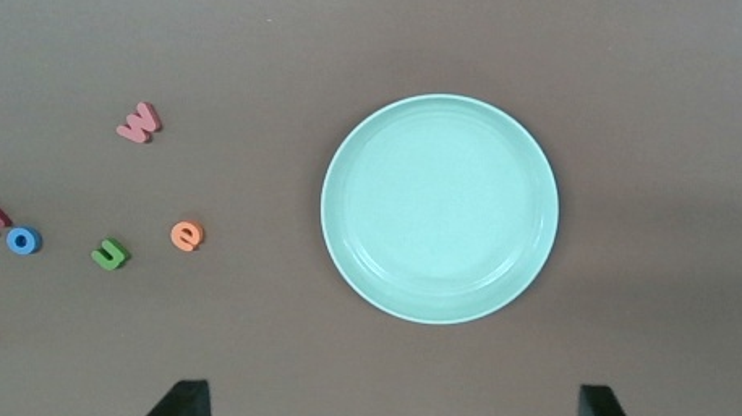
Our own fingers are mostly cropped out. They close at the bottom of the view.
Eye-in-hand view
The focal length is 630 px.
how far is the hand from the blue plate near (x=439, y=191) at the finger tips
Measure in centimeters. From the fingertips, the distance to the blue plate near (x=439, y=191) comes to 37.9 cm.
